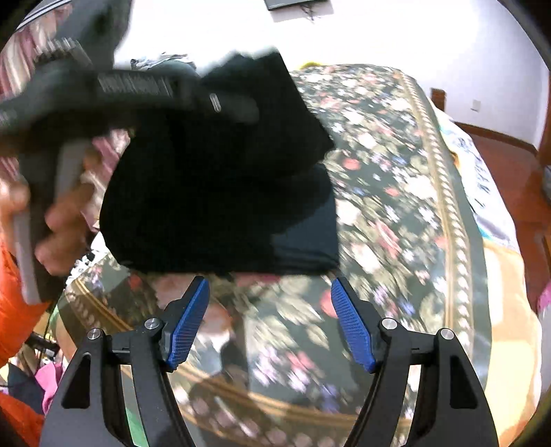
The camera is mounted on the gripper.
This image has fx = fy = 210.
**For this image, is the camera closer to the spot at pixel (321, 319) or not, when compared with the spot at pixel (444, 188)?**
Yes

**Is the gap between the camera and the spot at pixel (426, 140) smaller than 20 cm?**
No

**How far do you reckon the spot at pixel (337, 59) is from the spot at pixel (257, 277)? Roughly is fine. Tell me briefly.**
~154 cm

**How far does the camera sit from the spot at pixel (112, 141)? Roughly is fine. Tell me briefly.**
Depth: 132 cm.

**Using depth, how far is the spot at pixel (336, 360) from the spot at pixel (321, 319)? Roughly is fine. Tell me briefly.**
The distance is about 3 cm.

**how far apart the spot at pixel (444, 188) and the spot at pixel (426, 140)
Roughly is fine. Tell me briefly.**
It's about 13 cm.

